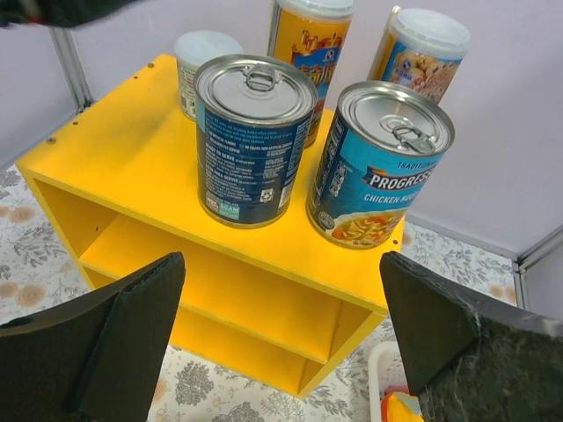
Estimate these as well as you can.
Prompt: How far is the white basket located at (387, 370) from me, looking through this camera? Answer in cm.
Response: It's 53.9 cm away.

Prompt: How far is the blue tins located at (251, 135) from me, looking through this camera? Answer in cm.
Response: It's 22.0 cm away.

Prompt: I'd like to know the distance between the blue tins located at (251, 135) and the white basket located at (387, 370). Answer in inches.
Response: About 18.6 in.

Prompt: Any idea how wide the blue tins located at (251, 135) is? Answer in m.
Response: That'd be about 0.077 m.

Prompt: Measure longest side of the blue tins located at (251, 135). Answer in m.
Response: It comes to about 0.135 m.

